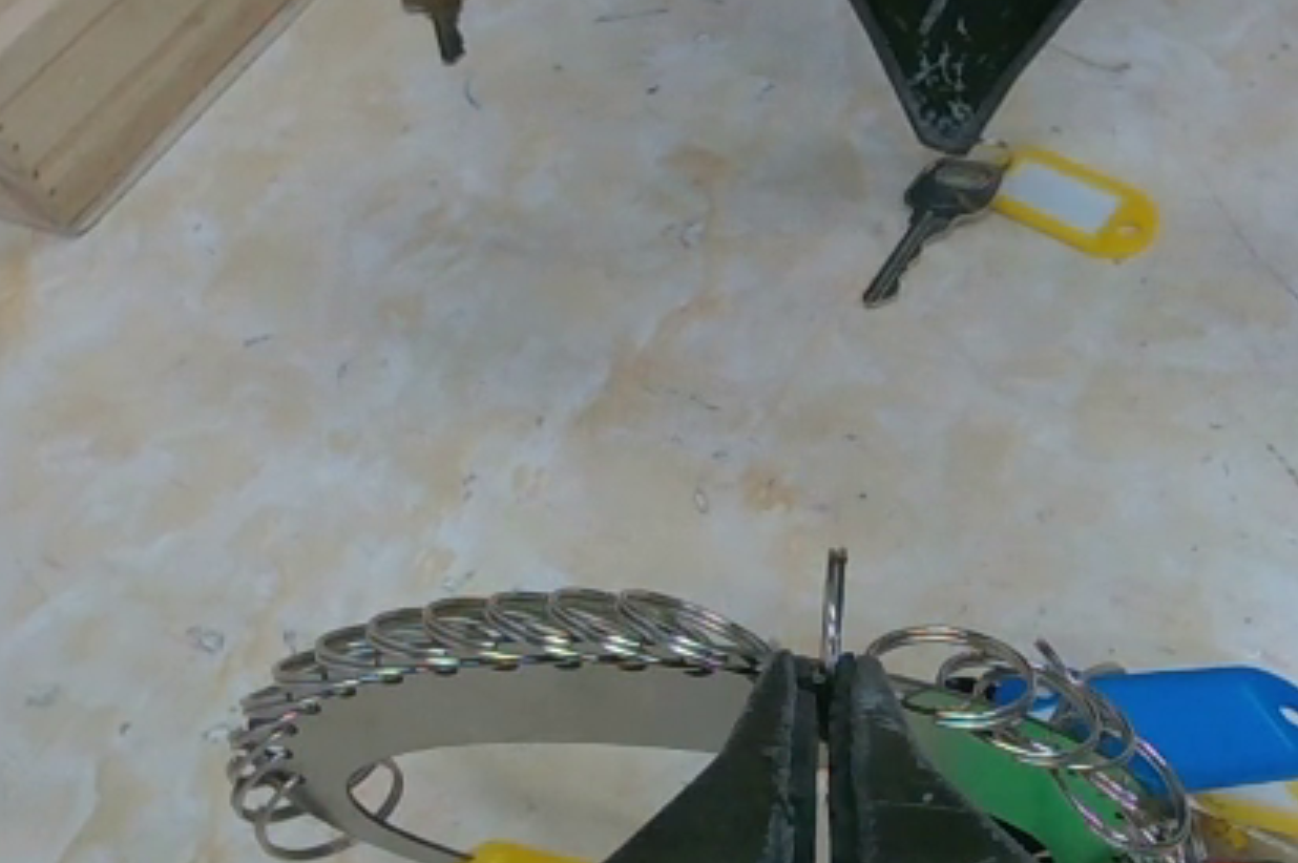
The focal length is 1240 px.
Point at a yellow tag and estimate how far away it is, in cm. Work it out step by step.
Pixel: (1053, 196)
Endpoints: (1006, 174), (1150, 238)
Span in pixels = √((1150 − 1006)² + (238 − 174)²) = 158 px
Actual span ≈ 4.2 cm
Distance = focal length × actual span / span in pixels = 1240 × 4.2 / 158 = 33.0 cm
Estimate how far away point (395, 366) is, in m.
0.314
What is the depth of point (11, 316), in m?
0.346
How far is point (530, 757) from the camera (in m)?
0.250
